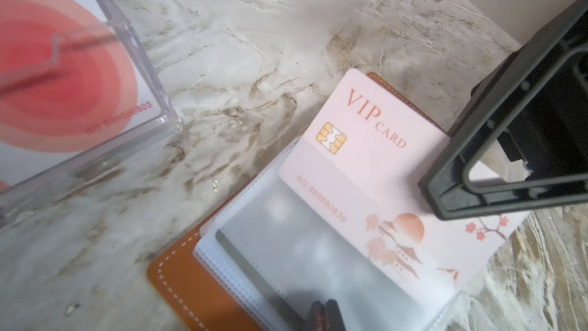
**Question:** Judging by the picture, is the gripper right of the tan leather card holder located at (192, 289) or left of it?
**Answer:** right

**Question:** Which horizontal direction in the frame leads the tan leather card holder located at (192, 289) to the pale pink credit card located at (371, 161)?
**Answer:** right

